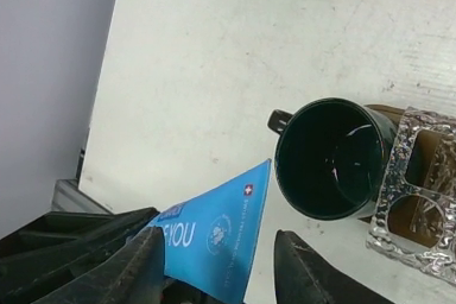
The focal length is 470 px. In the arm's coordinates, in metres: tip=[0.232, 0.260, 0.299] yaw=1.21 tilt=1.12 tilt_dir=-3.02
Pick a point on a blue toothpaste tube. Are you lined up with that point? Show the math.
Blue toothpaste tube: at (211, 229)
Spot straight below the gripper: (227, 235)
Offset right in the picture ≈ -0.010 m
Offset up in the picture ≈ 0.002 m
Picture right, in the arm's axes = (cos(yaw), sin(yaw)) = (cos(1.21), sin(1.21)) = (0.353, 0.936)
Picture up, in the arm's axes = (-sin(yaw), cos(yaw)) = (-0.936, 0.353)
Move = offset right × picture right + offset up × picture up = -0.010 × (0.353, 0.936) + 0.002 × (-0.936, 0.353) = (-0.005, -0.009) m
New position = tip + move = (0.232, 0.260) + (-0.005, -0.009) = (0.227, 0.251) m
Distance to move = √((-0.005)² + (-0.009)²) = 0.010 m
Lined up (within 0.02 m)? 0.010 < 0.02, so yes
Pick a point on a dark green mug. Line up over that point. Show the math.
Dark green mug: at (336, 143)
Spot straight below the gripper: (227, 235)
Offset right in the picture ≈ -0.104 m, ignoring height (the point only appears right of the landing spot because of the viewpoint)
Offset up in the picture ≈ 0.062 m
Picture right, in the arm's axes = (cos(yaw), sin(yaw)) = (cos(1.21), sin(1.21)) = (0.353, 0.936)
Picture up, in the arm's axes = (-sin(yaw), cos(yaw)) = (-0.936, 0.353)
Move = offset right × picture right + offset up × picture up = -0.104 × (0.353, 0.936) + 0.062 × (-0.936, 0.353) = (-0.095, -0.075) m
New position = tip + move = (0.232, 0.260) + (-0.095, -0.075) = (0.137, 0.185) m
Distance to move = √((-0.095)² + (-0.075)²) = 0.121 m
Lined up before moving (within 0.02 m)? 0.121 ≥ 0.02, so no
